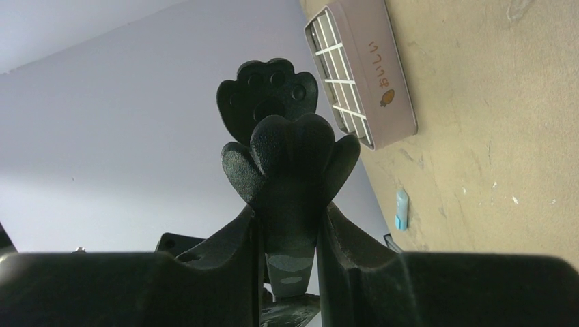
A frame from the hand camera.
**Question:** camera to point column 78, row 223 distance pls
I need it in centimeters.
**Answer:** 75.5 cm.

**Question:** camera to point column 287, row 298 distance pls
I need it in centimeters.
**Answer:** 17.5 cm.

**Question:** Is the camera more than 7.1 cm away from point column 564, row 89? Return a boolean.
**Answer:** True

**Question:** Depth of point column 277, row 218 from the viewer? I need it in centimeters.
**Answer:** 11.7 cm.

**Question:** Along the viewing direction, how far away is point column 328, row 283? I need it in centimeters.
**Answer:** 9.0 cm.

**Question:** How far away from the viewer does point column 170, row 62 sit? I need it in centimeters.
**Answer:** 71.2 cm.

